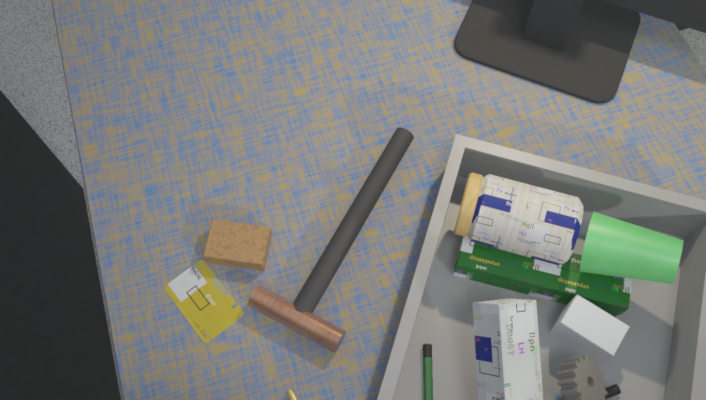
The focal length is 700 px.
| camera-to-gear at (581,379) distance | 67 centimetres. |
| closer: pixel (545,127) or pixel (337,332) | Pixel (337,332). |
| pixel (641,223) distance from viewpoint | 82 centimetres. |
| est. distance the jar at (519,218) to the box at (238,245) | 31 centimetres. |
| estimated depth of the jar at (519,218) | 71 centimetres. |
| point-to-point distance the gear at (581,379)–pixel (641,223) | 24 centimetres. |
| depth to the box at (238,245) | 80 centimetres. |
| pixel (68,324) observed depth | 139 centimetres. |
